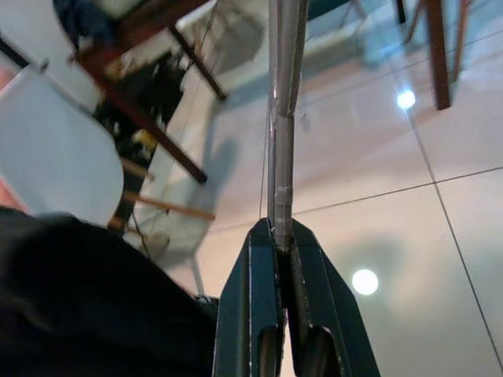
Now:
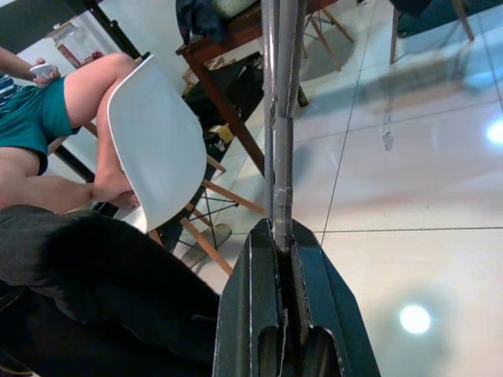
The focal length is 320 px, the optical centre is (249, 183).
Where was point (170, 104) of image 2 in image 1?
[65, 119]
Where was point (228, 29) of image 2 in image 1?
[118, 31]
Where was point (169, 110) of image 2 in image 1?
[64, 125]
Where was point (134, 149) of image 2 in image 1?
[28, 175]
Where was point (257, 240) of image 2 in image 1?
on the gripper
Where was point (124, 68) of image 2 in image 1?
[5, 85]
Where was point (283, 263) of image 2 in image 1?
on the gripper
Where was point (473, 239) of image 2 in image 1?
[390, 202]
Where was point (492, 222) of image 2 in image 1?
[403, 184]
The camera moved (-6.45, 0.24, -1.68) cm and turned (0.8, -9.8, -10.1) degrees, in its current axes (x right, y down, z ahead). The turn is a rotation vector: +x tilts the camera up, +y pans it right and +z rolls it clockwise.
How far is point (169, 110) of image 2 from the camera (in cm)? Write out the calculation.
Match in image 1: (64, 125)
Lens distortion: small
With the camera's turn undone = (64, 125) rotated by (-0.8, 9.8, 10.1) degrees = (142, 109)
Shift in x = 142 - 169 = -27 px
Pixels from centre = 142 - 249 = -107 px
Depth = (focal length × move right - pixels from centre × move ahead) / shift = (320 × (-6.45) - (-107) × (-1.68)) / (-27) = (-2064 - 179.76) / (-27) = -2243.76 / (-27) = 83.1 cm
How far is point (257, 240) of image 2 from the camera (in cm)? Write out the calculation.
Match in image 1: it moves with the camera, so can't triangulate
Depth ≈ 8.6 cm
